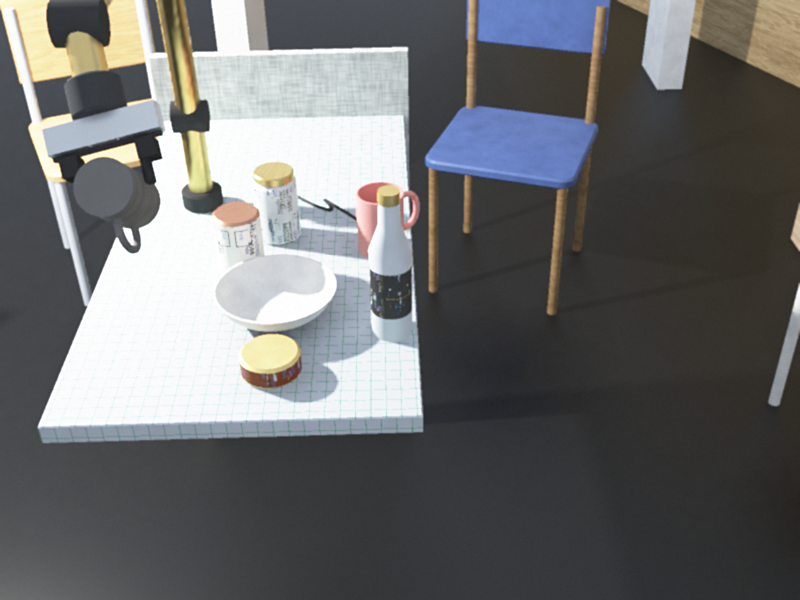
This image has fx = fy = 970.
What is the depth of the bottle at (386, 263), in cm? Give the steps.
Actual span ≈ 5.8 cm
Edge pixels: (369, 263), (411, 263)
Apparent span = 411 − 369 = 42 px
Distance from the camera = focal length × actual span / apparent span = 970 × 5.8 / 42 = 134.0 cm
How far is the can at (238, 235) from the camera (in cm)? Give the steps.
Actual span ≈ 9.4 cm
Edge pixels: (233, 202), (242, 261)
Apparent span = √((242 − 233)² + (261 − 202)²) = 60 px
Distance from the camera = focal length × actual span / apparent span = 970 × 9.4 / 60 = 152.0 cm
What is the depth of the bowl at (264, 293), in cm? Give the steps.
Actual span ≈ 17.9 cm
Edge pixels: (213, 293), (333, 293)
Apparent span = 333 − 213 = 120 px
Distance from the camera = focal length × actual span / apparent span = 970 × 17.9 / 120 = 144.7 cm
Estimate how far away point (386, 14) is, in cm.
520.6
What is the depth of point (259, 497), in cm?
234.0
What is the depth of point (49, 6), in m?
1.112
